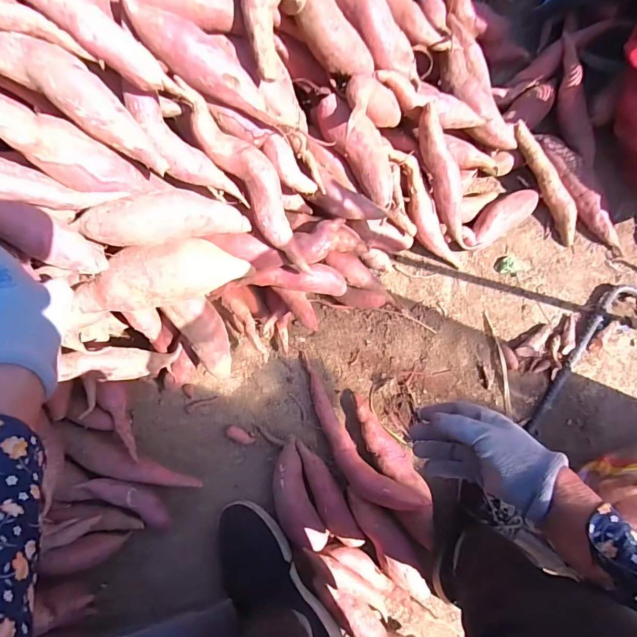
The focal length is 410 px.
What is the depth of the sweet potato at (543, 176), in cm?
60.2
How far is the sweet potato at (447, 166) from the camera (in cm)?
54.6
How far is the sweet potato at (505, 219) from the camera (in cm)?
61.4
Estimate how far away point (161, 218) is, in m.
0.378
